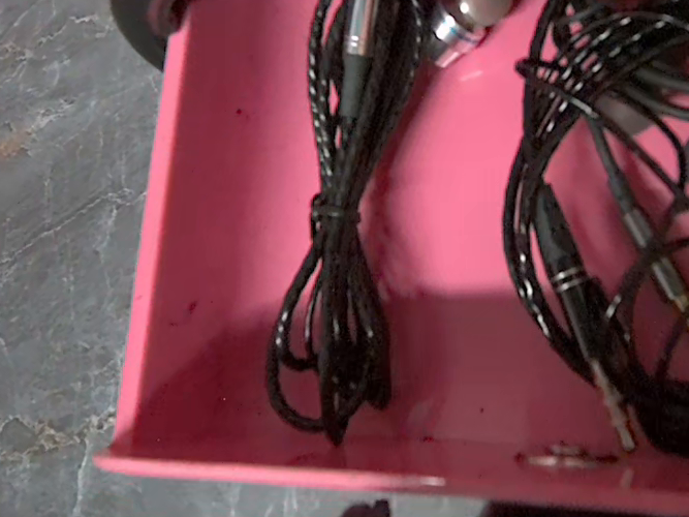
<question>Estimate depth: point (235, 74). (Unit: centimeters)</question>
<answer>It's roughly 16.4 cm from the lens.</answer>
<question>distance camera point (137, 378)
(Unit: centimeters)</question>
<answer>I'd say 15.1 cm.</answer>
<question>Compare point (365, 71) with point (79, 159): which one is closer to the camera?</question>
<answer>Closer: point (365, 71)</answer>
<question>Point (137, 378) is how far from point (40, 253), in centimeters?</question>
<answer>approx 11.9 cm</answer>
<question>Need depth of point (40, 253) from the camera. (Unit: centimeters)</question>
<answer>Its depth is about 25.4 cm.</answer>
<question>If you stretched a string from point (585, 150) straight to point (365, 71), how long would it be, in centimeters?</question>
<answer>About 4.7 cm apart.</answer>
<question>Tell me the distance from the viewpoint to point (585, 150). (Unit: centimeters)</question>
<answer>12.4 cm, roughly.</answer>
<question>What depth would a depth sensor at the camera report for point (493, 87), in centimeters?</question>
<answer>The camera is 14.2 cm from point (493, 87).</answer>
